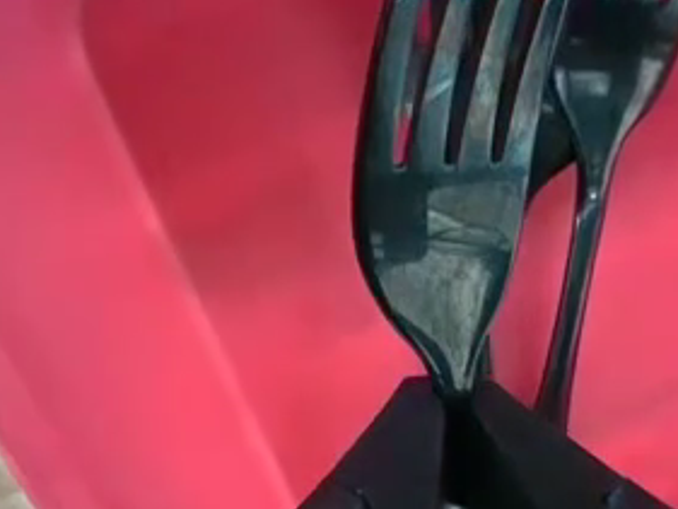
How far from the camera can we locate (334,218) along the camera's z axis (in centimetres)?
15.4

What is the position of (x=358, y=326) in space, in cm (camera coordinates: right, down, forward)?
(0.4, 1.5, 16.3)

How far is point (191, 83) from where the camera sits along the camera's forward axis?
0.471 ft

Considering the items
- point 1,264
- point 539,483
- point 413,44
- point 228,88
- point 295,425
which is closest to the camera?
point 539,483

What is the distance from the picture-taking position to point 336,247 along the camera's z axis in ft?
0.512

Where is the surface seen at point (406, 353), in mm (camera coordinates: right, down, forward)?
(15, 21, 165)

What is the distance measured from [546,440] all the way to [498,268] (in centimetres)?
2.2

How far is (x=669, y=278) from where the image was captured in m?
0.161

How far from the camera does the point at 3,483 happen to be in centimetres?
17.8

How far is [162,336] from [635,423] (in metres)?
0.106

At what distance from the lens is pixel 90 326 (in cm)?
13.6

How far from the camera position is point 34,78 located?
0.438 ft

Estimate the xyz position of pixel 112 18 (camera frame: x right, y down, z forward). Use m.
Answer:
(-0.039, -0.041, 0.138)

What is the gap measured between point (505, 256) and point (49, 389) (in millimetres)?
70

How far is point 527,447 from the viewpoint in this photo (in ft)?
0.264

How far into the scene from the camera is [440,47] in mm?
94

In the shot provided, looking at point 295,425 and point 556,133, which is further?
point 295,425

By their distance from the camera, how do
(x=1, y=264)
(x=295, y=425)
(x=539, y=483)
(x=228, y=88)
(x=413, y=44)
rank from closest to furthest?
(x=539, y=483) → (x=413, y=44) → (x=1, y=264) → (x=228, y=88) → (x=295, y=425)

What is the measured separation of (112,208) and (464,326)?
7.9cm

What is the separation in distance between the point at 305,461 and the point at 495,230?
97mm

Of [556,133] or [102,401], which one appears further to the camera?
[102,401]

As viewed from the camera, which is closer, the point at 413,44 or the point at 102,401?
the point at 413,44

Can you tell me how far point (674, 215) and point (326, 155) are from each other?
0.072 m
